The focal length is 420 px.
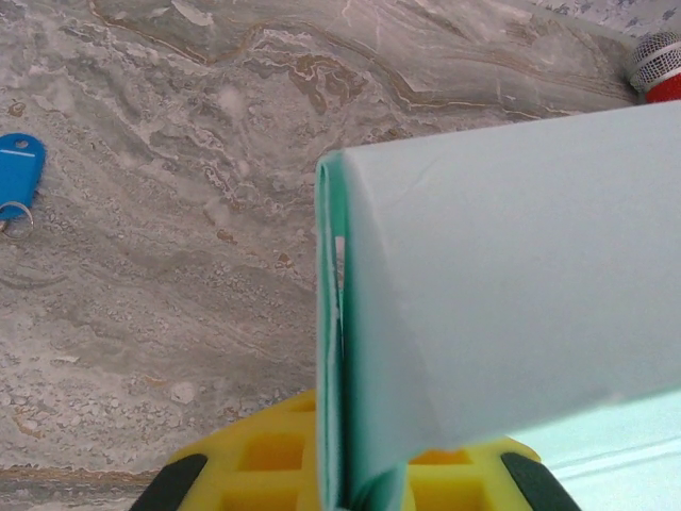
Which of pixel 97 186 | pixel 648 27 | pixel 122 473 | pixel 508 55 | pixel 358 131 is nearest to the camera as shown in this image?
pixel 122 473

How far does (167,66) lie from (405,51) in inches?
6.84

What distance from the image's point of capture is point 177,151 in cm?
23.7

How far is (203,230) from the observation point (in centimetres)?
22.7

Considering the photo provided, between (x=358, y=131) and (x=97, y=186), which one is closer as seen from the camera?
(x=97, y=186)

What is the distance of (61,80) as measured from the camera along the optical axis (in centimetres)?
23.0

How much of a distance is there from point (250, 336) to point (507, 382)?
17.3 cm

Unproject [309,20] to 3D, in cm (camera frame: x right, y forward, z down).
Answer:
(-2.6, 29.9, -17.0)

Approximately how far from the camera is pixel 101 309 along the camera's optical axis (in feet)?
0.65

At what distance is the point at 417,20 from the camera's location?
335mm

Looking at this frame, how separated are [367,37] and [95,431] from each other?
302 millimetres

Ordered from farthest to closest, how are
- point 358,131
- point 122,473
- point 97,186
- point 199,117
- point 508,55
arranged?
1. point 508,55
2. point 358,131
3. point 199,117
4. point 97,186
5. point 122,473

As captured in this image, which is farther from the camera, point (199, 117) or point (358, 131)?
point (358, 131)

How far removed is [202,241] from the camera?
8.86 inches

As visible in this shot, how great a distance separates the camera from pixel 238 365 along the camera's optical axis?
0.690 feet

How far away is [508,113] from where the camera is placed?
13.06 inches

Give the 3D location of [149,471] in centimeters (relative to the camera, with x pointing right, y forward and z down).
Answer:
(-8.8, 18.4, 9.6)

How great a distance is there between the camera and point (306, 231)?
246mm

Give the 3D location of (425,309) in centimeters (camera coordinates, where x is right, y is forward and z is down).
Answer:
(1.3, 6.7, 0.9)

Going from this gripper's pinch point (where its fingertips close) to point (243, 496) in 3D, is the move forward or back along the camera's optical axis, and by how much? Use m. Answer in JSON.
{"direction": "back", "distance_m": 0.036}

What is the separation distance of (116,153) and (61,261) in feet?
0.21

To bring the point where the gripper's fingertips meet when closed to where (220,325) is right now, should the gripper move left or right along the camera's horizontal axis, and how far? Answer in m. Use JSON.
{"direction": "left", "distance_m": 0.065}

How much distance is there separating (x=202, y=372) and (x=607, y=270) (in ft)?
0.60

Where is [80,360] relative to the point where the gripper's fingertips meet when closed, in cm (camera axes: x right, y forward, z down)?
(-12.3, 9.7, 1.3)

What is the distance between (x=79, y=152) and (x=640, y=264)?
250 millimetres

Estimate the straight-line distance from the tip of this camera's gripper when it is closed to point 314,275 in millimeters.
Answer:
148

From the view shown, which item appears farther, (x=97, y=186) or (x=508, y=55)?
(x=508, y=55)
